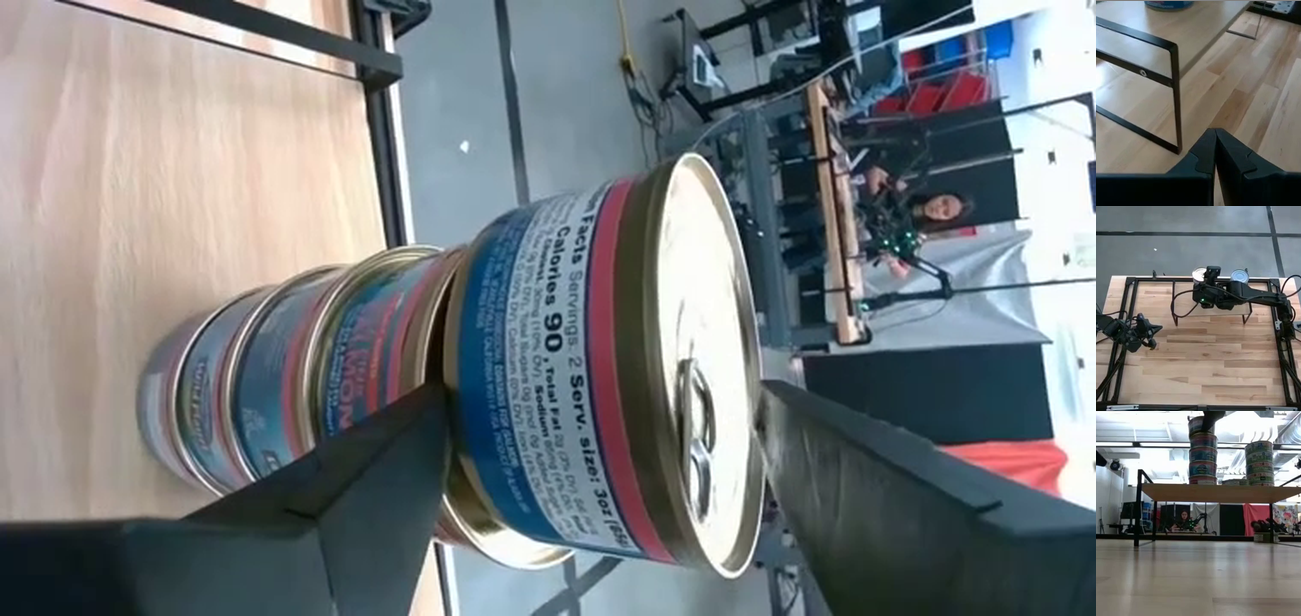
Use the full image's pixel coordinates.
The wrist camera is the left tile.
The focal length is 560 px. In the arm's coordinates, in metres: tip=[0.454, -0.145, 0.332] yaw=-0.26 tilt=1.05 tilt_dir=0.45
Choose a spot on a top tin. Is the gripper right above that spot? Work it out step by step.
Top tin: pixel (600, 366)
Spot straight below the gripper: (201, 421)
Error right in the picture ≈ -0.018 m (measured in the arm's xy plane; from this camera angle, the point appears right of the landing spot)
Error up in the picture ≈ 0.005 m
Picture right, in the arm's axes = (cos(yaw), sin(yaw)) = (cos(-0.26), sin(-0.26)) = (0.966, -0.257)
Picture up, in the arm's axes = (-sin(yaw), cos(yaw)) = (0.257, 0.966)
Move = error right × picture right + error up × picture up = -0.018 × (0.966, -0.257) + 0.005 × (0.257, 0.966) = (-0.016, 0.009) m
Target = tip + move = (0.454, -0.145) + (-0.016, 0.009) = (0.438, -0.136) m
Length of the move = √((-0.016)² + 0.009²) = 0.018 m
Lined up (within 0.02 m)? 0.018 < 0.02, so yes
